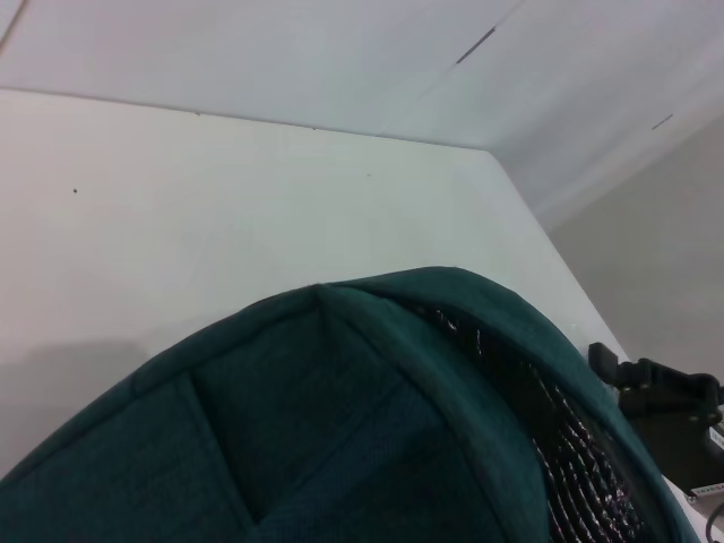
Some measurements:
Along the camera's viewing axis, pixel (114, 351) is 34.2 centimeters out.
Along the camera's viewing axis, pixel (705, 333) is 155.9 centimeters out.
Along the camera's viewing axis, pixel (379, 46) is 53.3 centimeters out.
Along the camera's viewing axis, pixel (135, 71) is 42.2 centimeters out.
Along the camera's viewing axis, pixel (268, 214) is 49.0 centimeters out.
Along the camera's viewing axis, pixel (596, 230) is 164.9 centimeters out.
